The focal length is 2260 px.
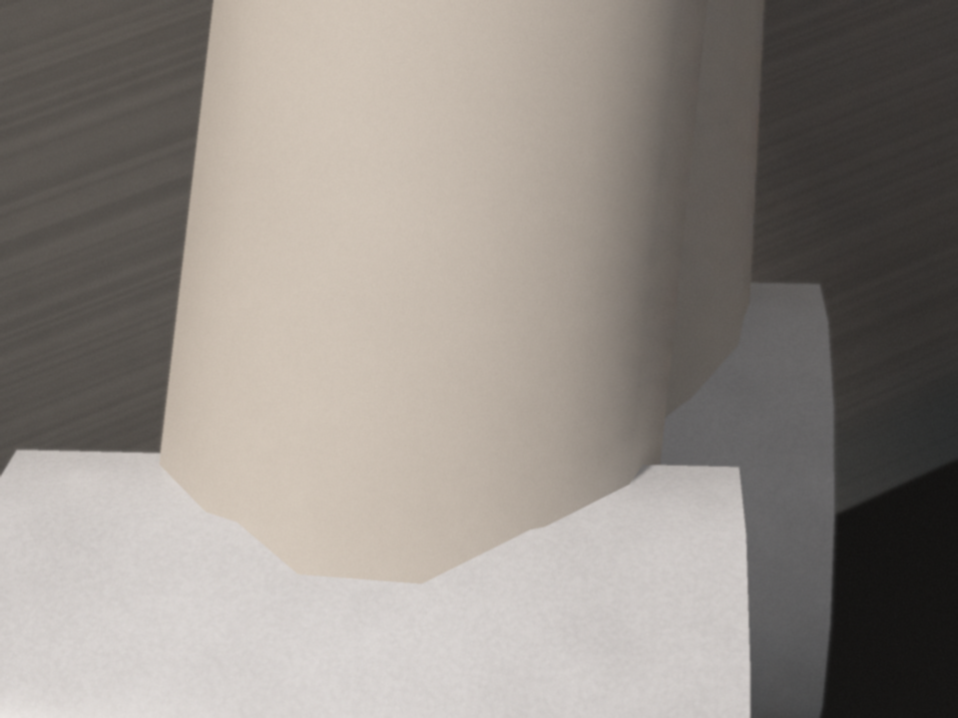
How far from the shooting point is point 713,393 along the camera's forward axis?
0.444 meters

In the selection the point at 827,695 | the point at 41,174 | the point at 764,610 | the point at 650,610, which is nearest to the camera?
the point at 650,610

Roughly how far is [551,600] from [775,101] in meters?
0.317

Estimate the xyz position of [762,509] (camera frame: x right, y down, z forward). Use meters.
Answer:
(0.055, 0.029, 0.436)

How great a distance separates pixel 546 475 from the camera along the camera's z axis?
31.0cm

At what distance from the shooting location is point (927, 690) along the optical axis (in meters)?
0.646

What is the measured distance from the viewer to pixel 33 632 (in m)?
0.300

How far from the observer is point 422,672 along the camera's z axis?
295 mm

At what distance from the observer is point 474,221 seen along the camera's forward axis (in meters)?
0.308

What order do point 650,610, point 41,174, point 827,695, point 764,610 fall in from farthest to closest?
1. point 827,695
2. point 41,174
3. point 764,610
4. point 650,610

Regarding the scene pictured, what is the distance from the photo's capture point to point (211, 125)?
0.329 meters

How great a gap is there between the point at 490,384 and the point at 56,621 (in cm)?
6.6

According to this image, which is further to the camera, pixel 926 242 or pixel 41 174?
pixel 926 242

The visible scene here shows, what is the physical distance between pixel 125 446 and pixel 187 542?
0.852 feet

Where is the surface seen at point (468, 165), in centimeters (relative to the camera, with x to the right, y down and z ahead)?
(-0.1, -2.6, 30.8)

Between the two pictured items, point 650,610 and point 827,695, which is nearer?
point 650,610

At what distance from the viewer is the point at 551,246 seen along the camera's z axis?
1.022ft

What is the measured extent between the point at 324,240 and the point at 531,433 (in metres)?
0.039

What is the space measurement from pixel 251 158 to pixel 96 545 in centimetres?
5.8

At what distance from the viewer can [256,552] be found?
1.010 ft

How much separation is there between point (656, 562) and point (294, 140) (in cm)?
7.7

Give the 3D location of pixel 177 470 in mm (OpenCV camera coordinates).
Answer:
(-43, 16, 324)
